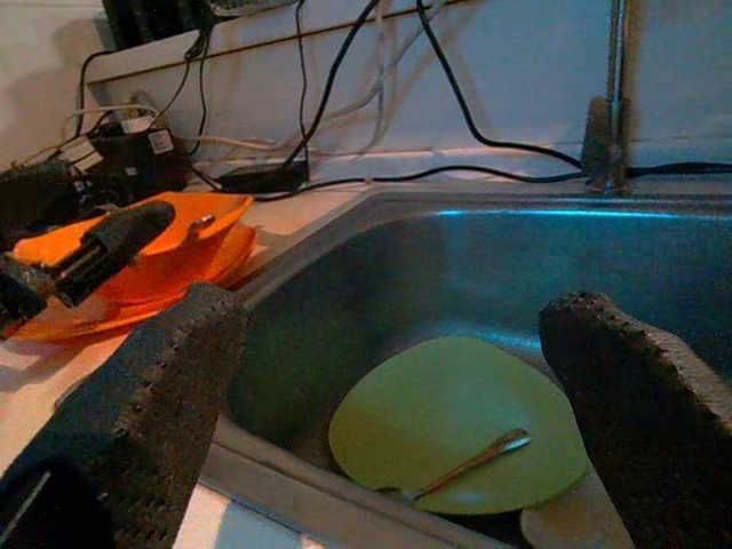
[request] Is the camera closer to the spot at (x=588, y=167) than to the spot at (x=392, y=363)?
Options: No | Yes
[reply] Yes
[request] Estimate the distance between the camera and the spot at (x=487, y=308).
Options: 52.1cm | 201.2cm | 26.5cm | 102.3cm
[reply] 52.1cm
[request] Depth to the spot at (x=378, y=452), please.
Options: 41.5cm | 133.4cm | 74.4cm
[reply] 41.5cm
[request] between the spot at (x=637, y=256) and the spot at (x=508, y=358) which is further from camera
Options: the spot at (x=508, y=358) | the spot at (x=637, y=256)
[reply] the spot at (x=508, y=358)
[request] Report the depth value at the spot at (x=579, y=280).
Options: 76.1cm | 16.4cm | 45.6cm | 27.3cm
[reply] 45.6cm
